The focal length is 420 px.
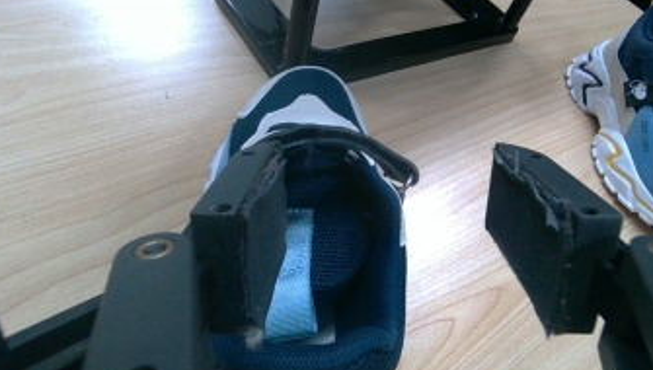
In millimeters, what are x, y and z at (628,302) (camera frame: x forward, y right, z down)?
(65, 49, 19)

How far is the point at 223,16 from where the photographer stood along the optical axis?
339 mm

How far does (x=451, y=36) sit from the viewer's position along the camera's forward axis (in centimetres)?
37.2

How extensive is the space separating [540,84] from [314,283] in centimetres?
32.5

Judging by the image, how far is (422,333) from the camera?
0.715ft

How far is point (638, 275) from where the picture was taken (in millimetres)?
62

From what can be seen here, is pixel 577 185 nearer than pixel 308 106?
Yes

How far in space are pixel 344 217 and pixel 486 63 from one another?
0.904 feet

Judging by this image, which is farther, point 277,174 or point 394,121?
point 394,121

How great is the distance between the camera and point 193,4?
34.0cm

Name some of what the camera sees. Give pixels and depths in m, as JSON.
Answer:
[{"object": "shoe", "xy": [318, 269], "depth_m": 0.167}]

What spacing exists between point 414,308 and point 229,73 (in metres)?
0.202

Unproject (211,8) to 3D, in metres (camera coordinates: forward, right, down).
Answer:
(0.341, -0.091, -0.141)

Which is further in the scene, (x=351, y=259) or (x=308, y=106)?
(x=308, y=106)

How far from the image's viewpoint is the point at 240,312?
81mm

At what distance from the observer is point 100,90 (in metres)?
0.271

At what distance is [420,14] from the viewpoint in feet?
1.327

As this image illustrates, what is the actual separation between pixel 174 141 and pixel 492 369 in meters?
0.220
